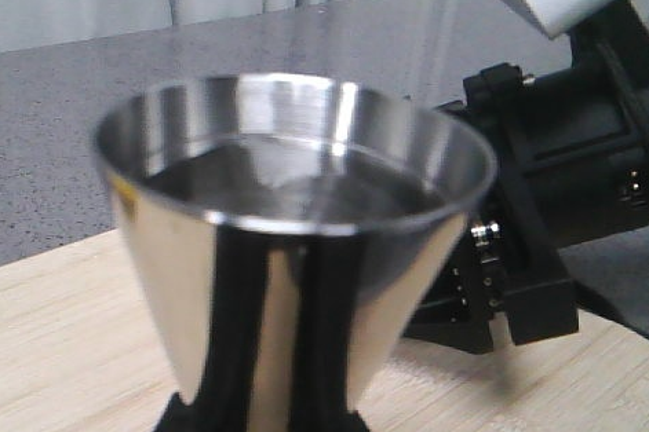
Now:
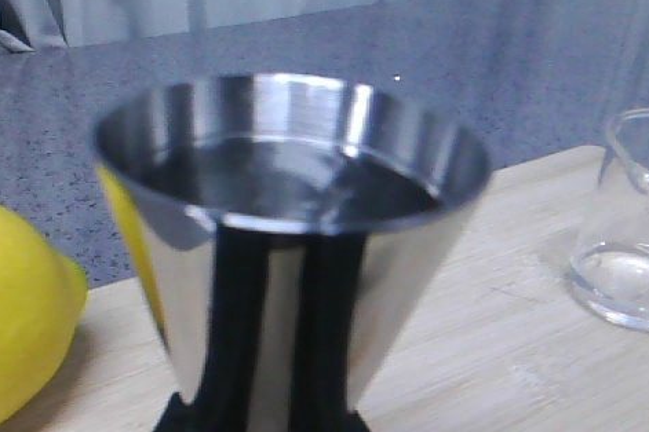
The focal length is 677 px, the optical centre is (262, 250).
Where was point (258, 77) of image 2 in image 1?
moved
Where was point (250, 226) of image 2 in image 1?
moved
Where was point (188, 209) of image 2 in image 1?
moved
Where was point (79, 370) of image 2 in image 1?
out of view
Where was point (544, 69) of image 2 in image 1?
hidden
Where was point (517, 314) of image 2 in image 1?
hidden
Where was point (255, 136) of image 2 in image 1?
moved
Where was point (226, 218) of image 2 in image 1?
moved
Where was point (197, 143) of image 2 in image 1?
moved
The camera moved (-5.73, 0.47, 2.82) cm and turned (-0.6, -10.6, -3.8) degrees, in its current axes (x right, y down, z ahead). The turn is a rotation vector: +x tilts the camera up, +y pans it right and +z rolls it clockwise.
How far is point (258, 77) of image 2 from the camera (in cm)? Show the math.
Match in image 1: it moved, so can't triangulate
Depth ≈ 9.9 cm
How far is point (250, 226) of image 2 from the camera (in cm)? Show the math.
Match in image 1: it moved, so can't triangulate
Depth ≈ 6.2 cm
